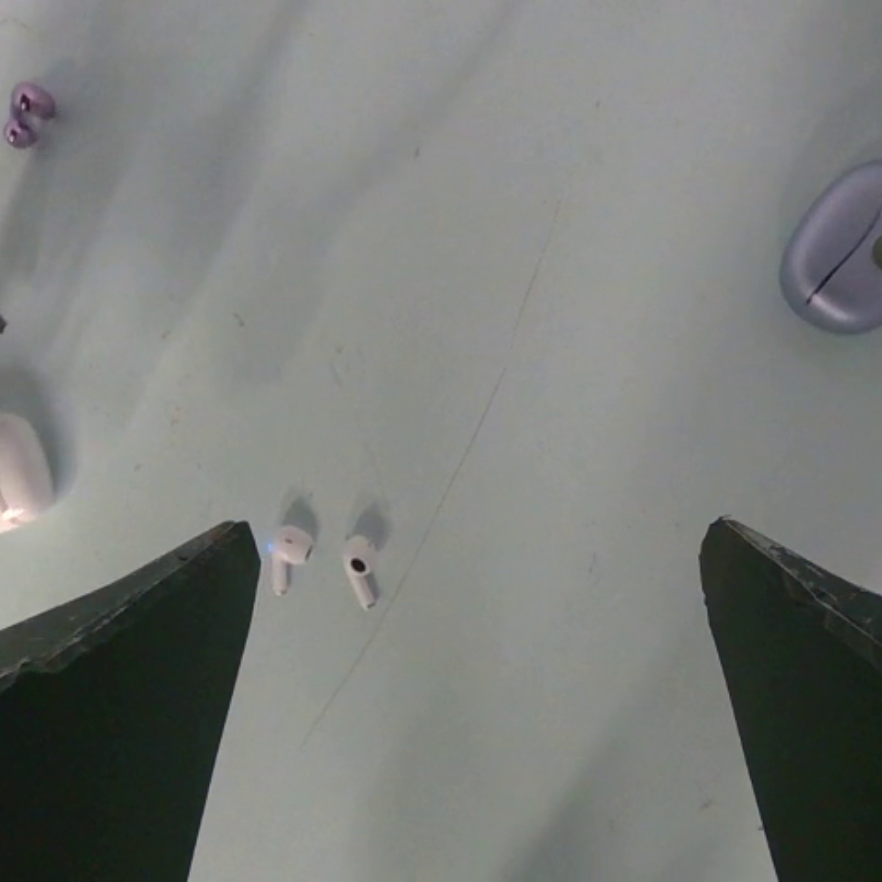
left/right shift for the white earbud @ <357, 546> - left 5.2 cm
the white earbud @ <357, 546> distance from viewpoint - 33.8 cm
